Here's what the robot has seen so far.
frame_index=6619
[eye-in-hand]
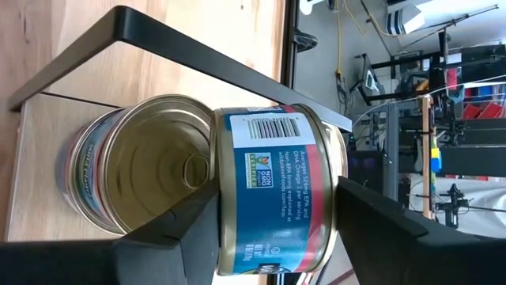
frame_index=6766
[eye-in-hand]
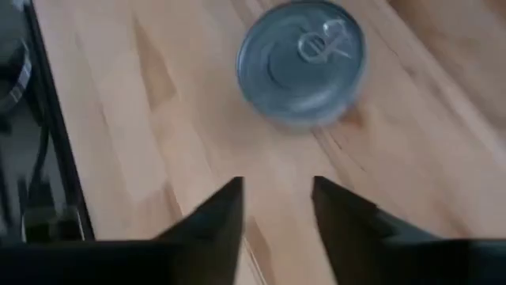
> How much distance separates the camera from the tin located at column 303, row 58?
Roughly 17.2 centimetres
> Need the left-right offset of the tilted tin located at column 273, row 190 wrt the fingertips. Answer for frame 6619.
0.5 centimetres to the left
